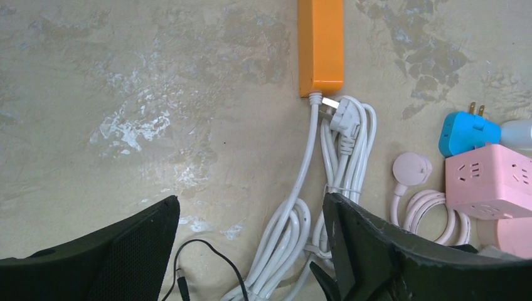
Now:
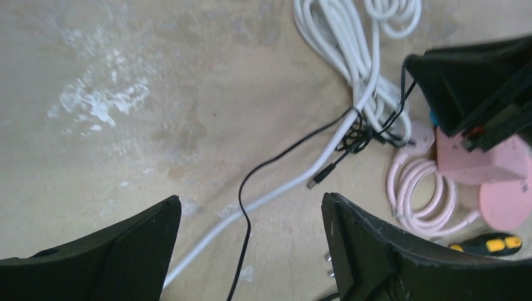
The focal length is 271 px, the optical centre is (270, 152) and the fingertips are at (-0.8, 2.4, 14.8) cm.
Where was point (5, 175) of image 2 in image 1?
[54, 188]
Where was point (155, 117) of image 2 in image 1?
[174, 144]
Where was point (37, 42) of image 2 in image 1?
[87, 83]
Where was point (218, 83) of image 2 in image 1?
[228, 115]
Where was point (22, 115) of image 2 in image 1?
[71, 140]
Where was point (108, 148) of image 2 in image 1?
[133, 169]
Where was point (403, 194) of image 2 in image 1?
[409, 223]
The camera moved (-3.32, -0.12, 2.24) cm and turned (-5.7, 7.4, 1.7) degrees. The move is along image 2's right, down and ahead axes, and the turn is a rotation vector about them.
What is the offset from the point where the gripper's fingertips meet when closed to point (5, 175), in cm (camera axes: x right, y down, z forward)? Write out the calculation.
Match in image 1: (54, 188)
Lens distortion: small, but the point shifts too little to triangulate reliably
Depth ≈ 21.0 cm
Right of the camera ≈ -20.8 cm
Down from the camera ≈ 1.8 cm
Offset = (right, down, depth) - fingertips = (-20.8, 1.8, 21.0) - (-0.8, 2.4, 14.8) = (-20.0, -0.6, 6.2) cm
Is that point where the fingertips would close? no
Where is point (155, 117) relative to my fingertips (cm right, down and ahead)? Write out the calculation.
Match in image 1: (174, 144)
Lens distortion: small
Without the rotation = (174, 144) rotated by (5.7, -7.4, -1.7) degrees = (131, 119)
Parallax in x = 131 - 155 = -24 px
Pixels from centre = 131 - 270 = -139 px
Depth = (focal length × move right - pixels from centre × move ahead) / parallax = (271 × (-3.32) - (-139) × 2.24) / (-24) = (-899.72 - (-311.36)) / (-24) = -588.36 / (-24) = 24.5 cm
Right of the camera = (x - centre x) × depth / focal length = (155 - 270) × 24.5 / 271 = -10.4 cm
Down from the camera = (y - centre y) × depth / focal length = (117 - 152) × 24.5 / 271 = -3.2 cm
Offset = (right, down, depth) - fingertips = (-10.4, -3.2, 24.5) - (-0.8, 2.4, 14.8) = (-9.6, -5.6, 9.7) cm
Is that point where the fingertips would close? no
